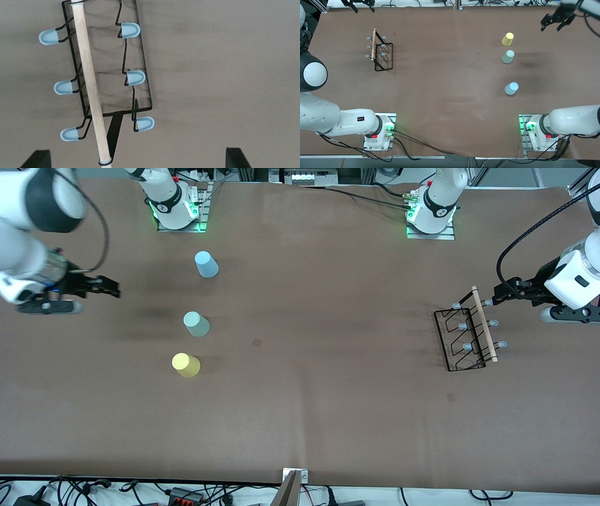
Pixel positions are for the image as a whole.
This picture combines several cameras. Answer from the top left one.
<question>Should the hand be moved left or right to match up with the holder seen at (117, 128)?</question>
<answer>Left</answer>
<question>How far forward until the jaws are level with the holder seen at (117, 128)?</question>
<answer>~33.2 centimetres</answer>
